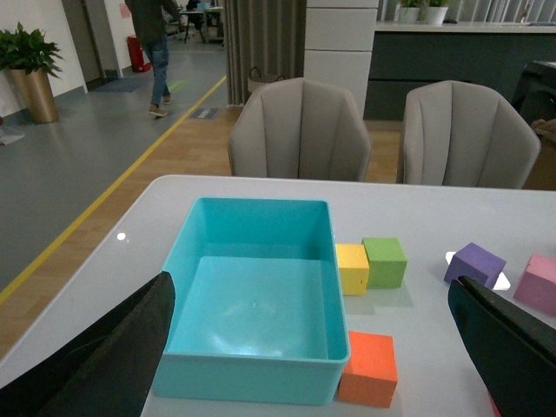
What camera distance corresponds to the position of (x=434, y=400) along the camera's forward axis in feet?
1.375

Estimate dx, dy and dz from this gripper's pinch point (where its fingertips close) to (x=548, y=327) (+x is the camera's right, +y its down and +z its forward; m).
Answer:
(0.051, 0.004, -0.026)

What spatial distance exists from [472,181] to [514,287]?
513 mm

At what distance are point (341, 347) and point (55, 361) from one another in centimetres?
36.3

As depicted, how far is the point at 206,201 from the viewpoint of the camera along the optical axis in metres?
0.622

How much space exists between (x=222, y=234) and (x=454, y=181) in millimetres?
730

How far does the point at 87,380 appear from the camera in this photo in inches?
2.46

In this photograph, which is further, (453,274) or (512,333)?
(453,274)

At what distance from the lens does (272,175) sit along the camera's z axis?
101.8 cm

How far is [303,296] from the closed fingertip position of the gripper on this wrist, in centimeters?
47.6

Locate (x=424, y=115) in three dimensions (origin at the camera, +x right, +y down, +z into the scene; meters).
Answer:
(0.413, -0.277, 0.971)

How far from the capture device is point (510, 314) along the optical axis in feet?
0.260

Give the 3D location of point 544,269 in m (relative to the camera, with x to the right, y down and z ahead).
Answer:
(0.412, 0.087, 0.531)

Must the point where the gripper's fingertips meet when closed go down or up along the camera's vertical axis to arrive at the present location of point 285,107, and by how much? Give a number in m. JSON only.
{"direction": "up", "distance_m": 0.319}

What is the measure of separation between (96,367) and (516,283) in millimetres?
693

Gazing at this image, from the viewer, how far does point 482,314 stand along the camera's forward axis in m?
0.085

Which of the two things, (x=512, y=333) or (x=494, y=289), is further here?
(x=494, y=289)

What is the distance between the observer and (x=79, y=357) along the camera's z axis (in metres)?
0.066

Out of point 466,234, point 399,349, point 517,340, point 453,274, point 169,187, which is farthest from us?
point 169,187

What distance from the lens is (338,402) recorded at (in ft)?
1.371

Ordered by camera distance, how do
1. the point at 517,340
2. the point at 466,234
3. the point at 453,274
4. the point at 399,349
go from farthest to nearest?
the point at 466,234, the point at 453,274, the point at 399,349, the point at 517,340

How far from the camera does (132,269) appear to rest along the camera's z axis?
62.2 centimetres

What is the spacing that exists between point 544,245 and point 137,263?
79.1cm

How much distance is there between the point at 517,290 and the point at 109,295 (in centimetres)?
66.2

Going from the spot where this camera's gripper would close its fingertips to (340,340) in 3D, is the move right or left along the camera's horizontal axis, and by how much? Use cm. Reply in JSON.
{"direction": "right", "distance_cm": 6.4}

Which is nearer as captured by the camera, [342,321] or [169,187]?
[342,321]

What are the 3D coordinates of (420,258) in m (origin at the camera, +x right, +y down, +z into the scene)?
(0.267, 0.084, 0.648)
